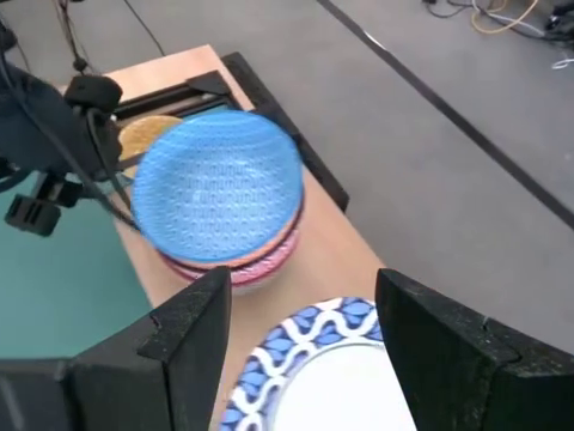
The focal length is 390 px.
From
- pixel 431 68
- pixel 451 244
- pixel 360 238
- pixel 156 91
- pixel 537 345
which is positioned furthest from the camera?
pixel 431 68

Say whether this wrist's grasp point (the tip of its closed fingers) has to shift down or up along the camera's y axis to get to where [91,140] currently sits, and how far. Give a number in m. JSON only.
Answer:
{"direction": "up", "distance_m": 0.086}

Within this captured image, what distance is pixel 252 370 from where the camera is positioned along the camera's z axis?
243 millimetres

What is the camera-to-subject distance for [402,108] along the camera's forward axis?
1.908 meters

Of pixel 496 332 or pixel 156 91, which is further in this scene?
pixel 156 91

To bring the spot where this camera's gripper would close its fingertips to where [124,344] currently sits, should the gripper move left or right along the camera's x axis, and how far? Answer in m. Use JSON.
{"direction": "left", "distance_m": 0.032}

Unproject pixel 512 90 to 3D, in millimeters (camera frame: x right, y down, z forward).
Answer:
(1156, -642, 2047)

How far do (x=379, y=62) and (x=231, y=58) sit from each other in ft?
3.867

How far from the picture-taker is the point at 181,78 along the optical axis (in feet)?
2.267

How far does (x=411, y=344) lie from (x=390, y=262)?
4.679 ft

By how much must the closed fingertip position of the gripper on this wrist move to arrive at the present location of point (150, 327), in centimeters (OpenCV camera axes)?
(-3.0, 0.1, -4.0)

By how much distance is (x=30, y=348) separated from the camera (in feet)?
1.409

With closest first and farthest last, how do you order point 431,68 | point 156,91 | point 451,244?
point 156,91 → point 451,244 → point 431,68

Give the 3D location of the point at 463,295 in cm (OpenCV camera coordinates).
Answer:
(62.8, 28.4, 141.4)

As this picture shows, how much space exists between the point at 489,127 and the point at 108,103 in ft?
6.234

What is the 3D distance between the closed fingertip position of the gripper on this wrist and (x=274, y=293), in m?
0.228

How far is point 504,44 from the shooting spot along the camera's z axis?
2.266m

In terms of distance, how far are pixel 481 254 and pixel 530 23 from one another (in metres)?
1.738

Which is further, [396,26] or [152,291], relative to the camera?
[396,26]

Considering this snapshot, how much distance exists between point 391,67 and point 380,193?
2.726 ft

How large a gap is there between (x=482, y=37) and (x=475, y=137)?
0.835 metres

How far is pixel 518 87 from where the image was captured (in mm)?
2062

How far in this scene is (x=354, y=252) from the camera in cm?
35.4

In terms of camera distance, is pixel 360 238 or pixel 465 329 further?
pixel 360 238

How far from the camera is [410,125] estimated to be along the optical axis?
1.847 meters

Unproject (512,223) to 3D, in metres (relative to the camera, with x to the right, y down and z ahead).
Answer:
(0.901, 0.031, 1.596)

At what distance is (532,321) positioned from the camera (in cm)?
138.3
